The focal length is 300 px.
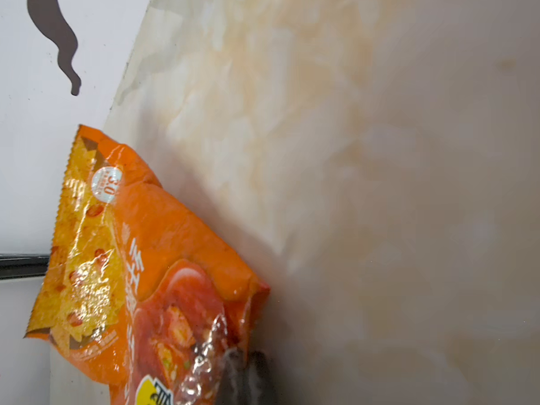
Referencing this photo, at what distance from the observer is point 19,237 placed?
0.509m

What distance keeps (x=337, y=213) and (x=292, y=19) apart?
0.059 m

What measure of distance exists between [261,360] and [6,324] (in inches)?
27.09

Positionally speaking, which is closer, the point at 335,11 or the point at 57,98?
the point at 335,11

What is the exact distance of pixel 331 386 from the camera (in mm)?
80

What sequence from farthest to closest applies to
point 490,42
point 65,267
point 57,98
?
point 57,98
point 65,267
point 490,42

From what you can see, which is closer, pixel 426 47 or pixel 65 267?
pixel 426 47

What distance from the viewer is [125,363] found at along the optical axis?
0.144m

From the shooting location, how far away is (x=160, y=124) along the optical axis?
0.174 meters

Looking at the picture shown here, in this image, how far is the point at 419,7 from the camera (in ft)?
0.217

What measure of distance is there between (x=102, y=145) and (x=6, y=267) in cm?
58.1

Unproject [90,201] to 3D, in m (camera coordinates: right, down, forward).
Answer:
(-0.102, -0.001, 0.162)

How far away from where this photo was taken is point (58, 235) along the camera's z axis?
0.172 metres

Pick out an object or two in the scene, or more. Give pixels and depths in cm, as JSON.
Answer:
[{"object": "orange packet", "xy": [148, 263], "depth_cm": 11.7}]

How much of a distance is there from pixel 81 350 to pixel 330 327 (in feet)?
0.497

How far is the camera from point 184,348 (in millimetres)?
99

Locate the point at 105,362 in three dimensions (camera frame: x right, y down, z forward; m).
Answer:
(-0.087, 0.079, 0.154)

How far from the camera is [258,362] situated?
0.283ft
